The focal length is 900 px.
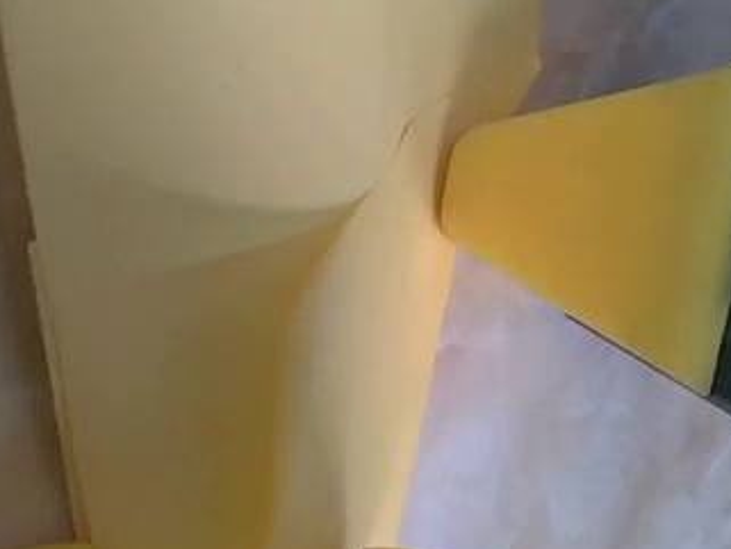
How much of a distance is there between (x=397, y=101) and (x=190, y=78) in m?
0.034

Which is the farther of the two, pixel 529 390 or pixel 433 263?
pixel 529 390

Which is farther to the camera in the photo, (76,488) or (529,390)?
(529,390)

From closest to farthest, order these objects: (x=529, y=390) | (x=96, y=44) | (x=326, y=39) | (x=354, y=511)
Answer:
(x=96, y=44), (x=326, y=39), (x=354, y=511), (x=529, y=390)

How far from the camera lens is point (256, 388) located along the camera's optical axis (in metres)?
0.103

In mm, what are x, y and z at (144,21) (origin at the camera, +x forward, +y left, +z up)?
(83, 21, 24)

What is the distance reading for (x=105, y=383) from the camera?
88mm

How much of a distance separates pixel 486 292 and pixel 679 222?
5.2 cm

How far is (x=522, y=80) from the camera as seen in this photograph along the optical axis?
0.136 meters

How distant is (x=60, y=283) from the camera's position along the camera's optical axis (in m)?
0.082

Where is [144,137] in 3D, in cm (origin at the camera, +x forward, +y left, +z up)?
(8.5, 2.2, 1.3)

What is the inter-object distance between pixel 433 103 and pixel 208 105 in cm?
3.9

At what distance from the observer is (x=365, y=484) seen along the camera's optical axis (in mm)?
125

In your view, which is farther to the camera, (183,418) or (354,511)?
(354,511)

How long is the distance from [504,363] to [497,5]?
0.056 m

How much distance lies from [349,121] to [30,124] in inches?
1.64

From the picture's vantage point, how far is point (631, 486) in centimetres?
20.2

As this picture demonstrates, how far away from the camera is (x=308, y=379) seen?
0.360 feet

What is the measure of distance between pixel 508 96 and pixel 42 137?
76mm

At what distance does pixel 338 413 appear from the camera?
4.57 inches

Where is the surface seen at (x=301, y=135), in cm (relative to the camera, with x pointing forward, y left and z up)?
(10.1, 0.7, 1.6)

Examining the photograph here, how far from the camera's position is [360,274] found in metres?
0.114

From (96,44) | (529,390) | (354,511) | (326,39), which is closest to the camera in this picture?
(96,44)
